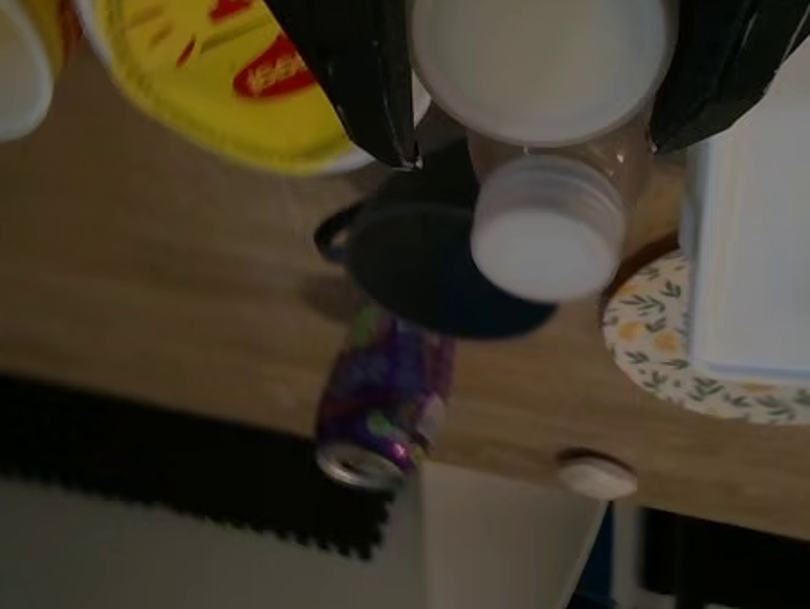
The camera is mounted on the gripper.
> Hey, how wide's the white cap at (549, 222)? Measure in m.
0.029 metres
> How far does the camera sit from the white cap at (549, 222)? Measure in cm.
13.5 centimetres
